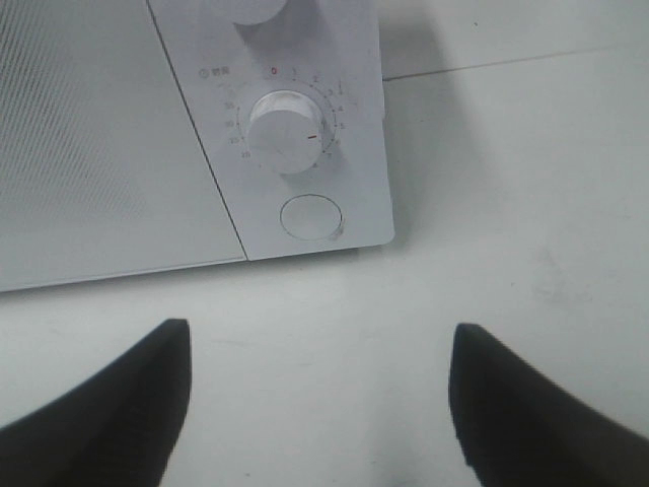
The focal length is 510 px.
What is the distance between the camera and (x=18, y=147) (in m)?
0.263

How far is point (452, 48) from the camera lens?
0.524 meters

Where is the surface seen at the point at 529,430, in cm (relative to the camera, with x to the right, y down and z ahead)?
(3.5, 3.5, 8.6)

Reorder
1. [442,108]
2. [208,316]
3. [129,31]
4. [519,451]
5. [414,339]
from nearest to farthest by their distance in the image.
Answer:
[519,451] < [129,31] < [414,339] < [208,316] < [442,108]

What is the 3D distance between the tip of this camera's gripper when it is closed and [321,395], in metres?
0.144

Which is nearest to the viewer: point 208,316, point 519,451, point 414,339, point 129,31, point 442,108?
point 519,451

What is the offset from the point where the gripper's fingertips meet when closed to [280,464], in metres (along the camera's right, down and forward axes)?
(-0.020, 0.077, 0.111)

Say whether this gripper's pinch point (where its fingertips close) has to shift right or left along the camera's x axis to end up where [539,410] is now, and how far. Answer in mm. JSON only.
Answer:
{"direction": "right", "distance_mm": 35}

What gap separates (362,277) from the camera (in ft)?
1.011

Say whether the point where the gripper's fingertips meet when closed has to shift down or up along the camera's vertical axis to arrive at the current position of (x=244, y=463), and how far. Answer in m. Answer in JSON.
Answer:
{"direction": "down", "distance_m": 0.078}

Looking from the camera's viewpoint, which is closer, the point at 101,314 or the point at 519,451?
the point at 519,451

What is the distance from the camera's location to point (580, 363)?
0.243 m

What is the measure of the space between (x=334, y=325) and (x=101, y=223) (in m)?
0.148

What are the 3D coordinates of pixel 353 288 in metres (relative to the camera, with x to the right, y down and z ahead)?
(0.017, 0.038, 0.303)

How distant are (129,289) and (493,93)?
0.335m

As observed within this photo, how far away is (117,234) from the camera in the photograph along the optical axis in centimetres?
30.4

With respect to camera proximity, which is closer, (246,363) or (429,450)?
(429,450)

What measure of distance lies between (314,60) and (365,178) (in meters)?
0.070

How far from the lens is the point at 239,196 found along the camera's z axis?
28.1 cm

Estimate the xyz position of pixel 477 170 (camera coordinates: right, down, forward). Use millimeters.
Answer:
(110, -39, 367)

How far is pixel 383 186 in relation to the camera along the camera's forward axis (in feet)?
0.901

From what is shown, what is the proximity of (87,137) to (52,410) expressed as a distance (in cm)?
21.4

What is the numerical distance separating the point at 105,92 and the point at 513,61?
1.263 ft

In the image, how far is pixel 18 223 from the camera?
29.6 cm

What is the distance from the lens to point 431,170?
0.375 meters

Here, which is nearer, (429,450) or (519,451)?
(519,451)
